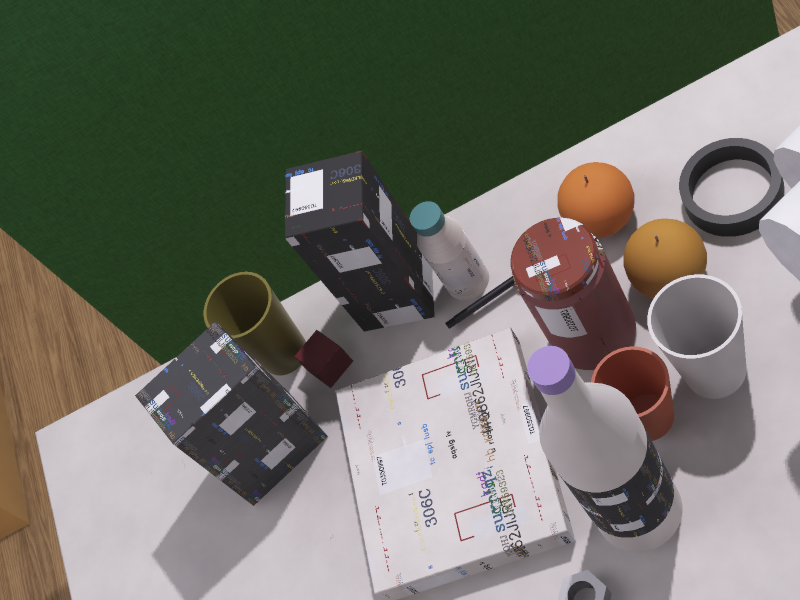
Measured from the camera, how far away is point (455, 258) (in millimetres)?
1298

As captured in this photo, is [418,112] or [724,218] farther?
[418,112]

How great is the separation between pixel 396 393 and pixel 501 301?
0.461ft

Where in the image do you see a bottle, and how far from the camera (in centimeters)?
(604, 455), 101.9 centimeters

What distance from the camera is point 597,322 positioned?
120.2 centimetres

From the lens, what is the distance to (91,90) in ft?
5.192

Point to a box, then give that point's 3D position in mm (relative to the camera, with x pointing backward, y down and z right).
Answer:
[451, 467], at (-1248, 151, 46)

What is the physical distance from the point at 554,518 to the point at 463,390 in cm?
15.6

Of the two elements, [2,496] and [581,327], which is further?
[2,496]

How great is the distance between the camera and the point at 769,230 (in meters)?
1.040

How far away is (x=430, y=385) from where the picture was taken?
1.295m

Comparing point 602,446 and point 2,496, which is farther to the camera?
point 2,496

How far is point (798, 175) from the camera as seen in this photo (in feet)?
3.734

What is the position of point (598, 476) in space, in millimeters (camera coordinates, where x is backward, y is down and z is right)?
(-1032, 132, 148)

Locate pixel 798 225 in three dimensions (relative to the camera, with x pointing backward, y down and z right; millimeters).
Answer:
(-1000, -54, 288)

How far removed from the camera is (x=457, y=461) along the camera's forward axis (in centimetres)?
124.9

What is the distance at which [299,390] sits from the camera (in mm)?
1382

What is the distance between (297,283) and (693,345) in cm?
86.4

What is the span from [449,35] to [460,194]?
0.310 metres
